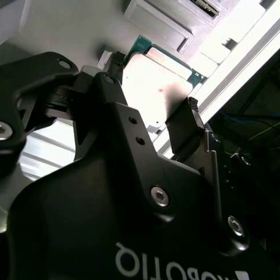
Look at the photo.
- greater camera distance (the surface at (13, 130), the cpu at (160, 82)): the cpu at (160, 82)
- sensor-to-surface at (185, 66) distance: 146 millimetres
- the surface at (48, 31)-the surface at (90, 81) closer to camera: the surface at (90, 81)
